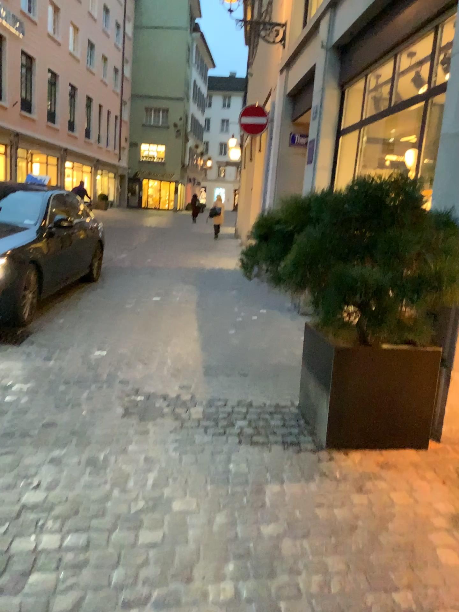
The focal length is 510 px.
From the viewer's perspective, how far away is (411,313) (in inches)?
95.4

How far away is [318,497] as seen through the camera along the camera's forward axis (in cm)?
238

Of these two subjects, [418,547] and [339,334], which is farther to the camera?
[339,334]

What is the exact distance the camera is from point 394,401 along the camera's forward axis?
2779mm

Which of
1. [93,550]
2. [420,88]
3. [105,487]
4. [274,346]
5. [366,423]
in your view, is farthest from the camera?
[274,346]

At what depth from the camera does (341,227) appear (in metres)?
2.55

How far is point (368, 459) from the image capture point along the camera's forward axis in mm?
2787

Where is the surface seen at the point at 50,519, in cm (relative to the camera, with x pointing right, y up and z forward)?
(-74, -91, 210)

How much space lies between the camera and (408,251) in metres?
2.50

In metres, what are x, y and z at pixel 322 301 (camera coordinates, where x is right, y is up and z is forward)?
(0.45, -0.01, 2.44)

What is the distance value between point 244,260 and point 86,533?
1.57m

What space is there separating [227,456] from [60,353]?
7.39 feet

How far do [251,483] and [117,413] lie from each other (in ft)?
3.61

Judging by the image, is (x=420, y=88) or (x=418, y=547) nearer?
(x=418, y=547)

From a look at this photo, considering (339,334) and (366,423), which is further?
(366,423)

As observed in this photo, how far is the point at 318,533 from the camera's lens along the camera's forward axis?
6.90 feet

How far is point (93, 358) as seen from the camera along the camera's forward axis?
4289mm

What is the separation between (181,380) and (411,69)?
10.1 ft

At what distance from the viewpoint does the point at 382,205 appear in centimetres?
253

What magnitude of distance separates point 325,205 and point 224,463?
56.9 inches

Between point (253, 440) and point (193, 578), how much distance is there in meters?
1.18

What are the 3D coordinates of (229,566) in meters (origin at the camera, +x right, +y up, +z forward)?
(0.00, -0.99, 1.87)

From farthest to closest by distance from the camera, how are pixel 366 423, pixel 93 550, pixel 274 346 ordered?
pixel 274 346 → pixel 366 423 → pixel 93 550
